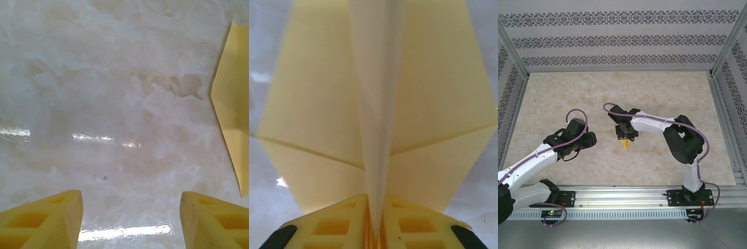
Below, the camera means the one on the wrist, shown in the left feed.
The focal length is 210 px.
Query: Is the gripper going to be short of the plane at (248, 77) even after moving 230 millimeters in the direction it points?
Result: no
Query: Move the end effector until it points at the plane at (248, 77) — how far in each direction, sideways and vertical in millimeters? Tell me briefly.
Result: 137 millimeters right and 18 millimeters up, roughly.
